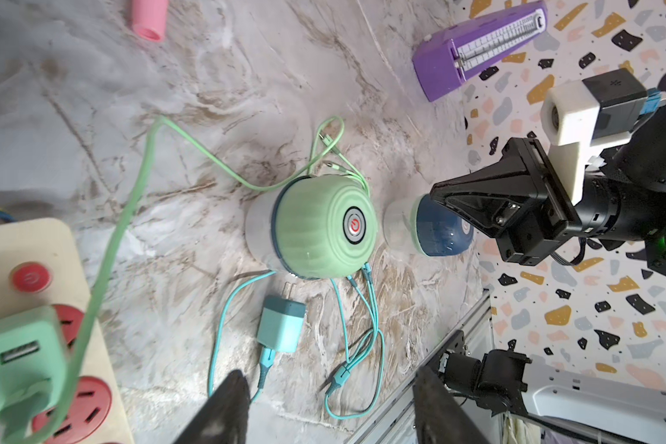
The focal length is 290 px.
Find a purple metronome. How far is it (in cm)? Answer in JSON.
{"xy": [464, 48], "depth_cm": 51.0}
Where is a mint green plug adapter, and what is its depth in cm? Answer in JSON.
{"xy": [21, 357], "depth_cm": 13.3}
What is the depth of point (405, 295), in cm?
50.1
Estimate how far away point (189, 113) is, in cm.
26.3
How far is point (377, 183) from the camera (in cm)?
46.0
